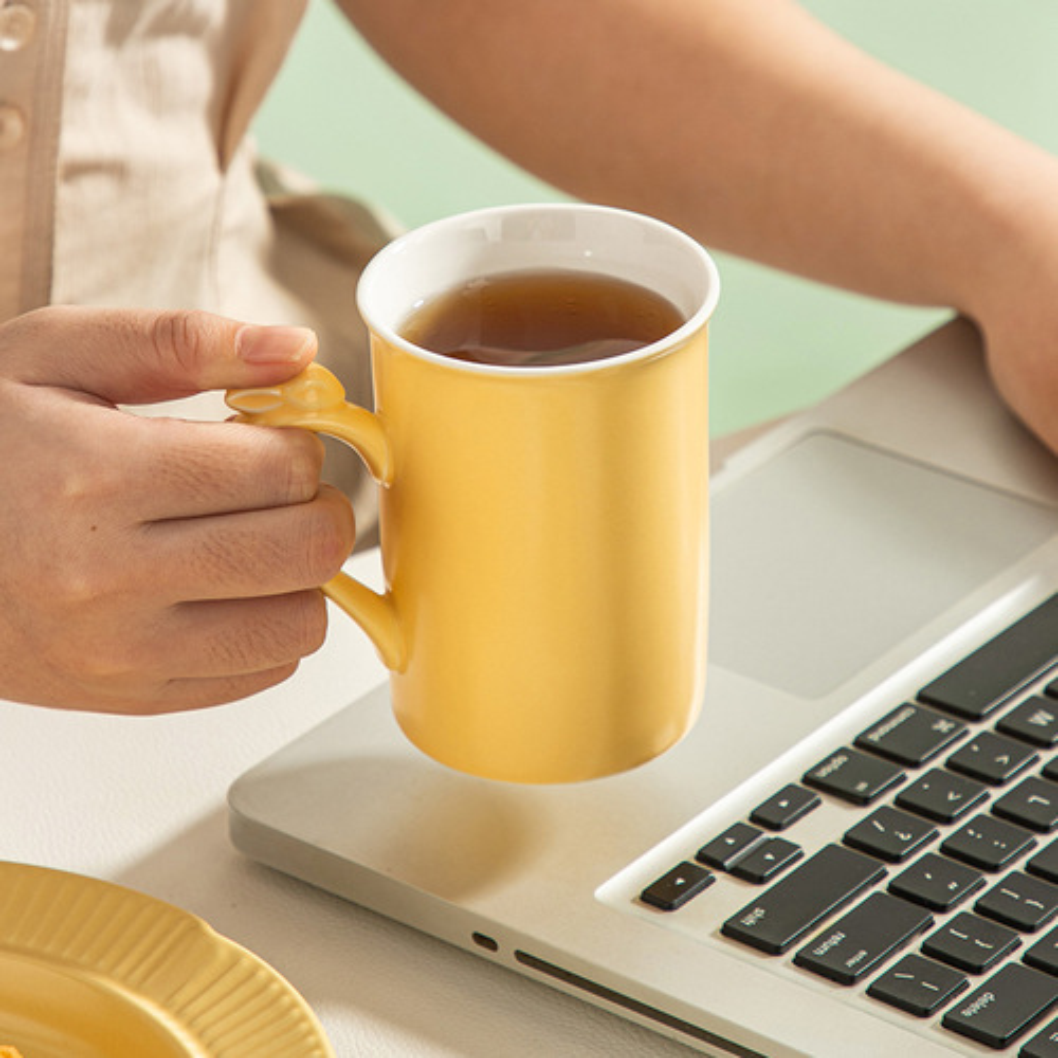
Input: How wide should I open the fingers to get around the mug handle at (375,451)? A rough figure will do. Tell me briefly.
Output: It's about 34 millimeters across.
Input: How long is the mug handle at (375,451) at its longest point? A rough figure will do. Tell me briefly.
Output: I'd guess 69 millimeters.
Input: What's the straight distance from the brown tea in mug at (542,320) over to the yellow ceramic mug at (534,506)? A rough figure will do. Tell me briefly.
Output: Around 56 millimeters, point to point.
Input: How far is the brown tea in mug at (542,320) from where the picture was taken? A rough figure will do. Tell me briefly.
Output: Around 621 millimeters.
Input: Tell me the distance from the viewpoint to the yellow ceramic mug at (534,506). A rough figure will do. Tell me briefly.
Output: It's 585 millimeters away.
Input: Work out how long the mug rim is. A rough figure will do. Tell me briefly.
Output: About 78 millimeters, I think.
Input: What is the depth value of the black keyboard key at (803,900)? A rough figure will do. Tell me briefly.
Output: 597 millimeters or so.
